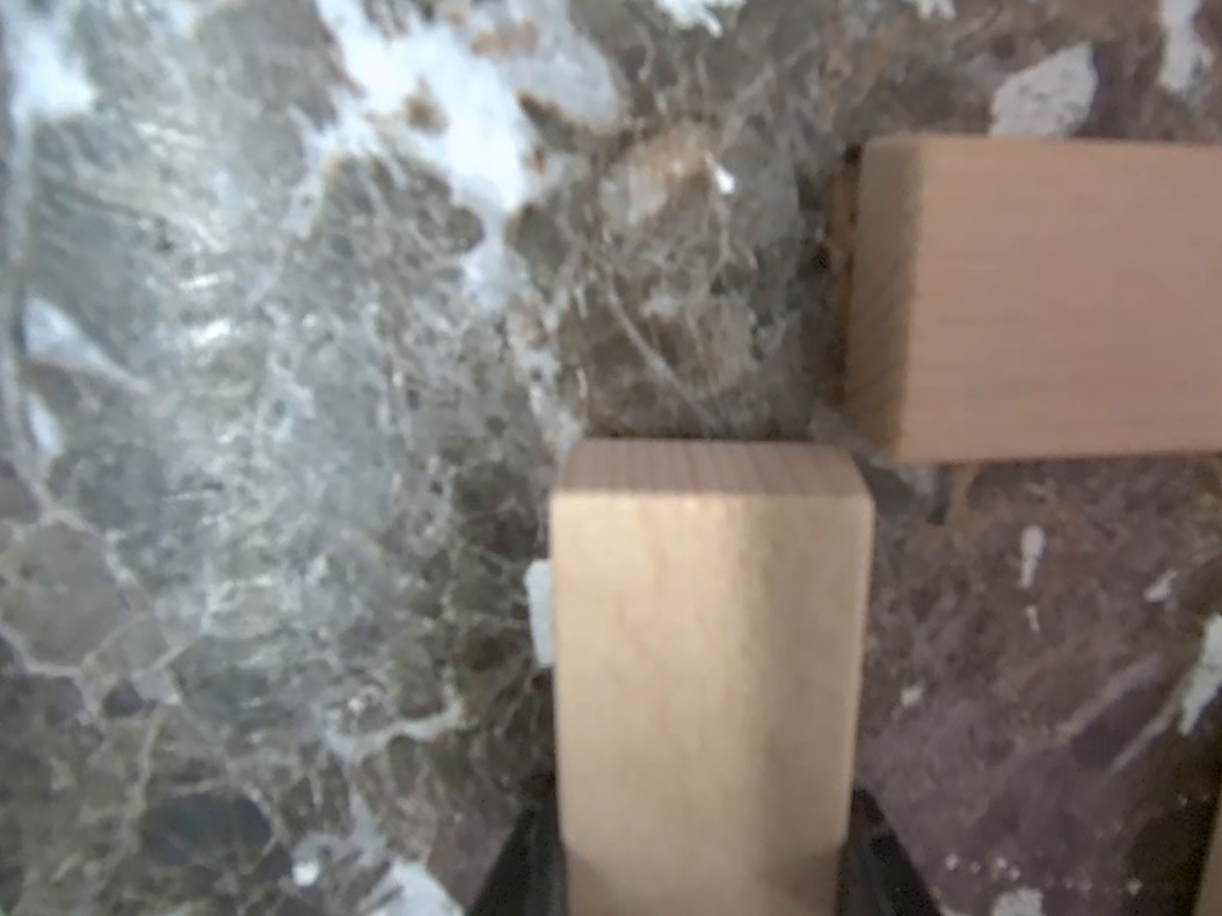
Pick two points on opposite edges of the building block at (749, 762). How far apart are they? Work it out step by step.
Physical size ≈ 3.0 cm
Endpoints: (557, 762), (853, 762)
Size in pixels = 853 - 557 = 296 px
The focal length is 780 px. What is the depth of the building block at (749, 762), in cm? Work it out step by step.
Depth = focal length * physical size / size in pixels = 780 * 3.0 / 296 = 7.9 cm
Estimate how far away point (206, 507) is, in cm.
8.0
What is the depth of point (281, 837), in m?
0.091
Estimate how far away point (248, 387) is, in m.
0.078
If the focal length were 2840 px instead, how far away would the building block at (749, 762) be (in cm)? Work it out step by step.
Depth = focal length * physical size / size in pixels = 2840 * 3.0 / 296 = 28.8 cm
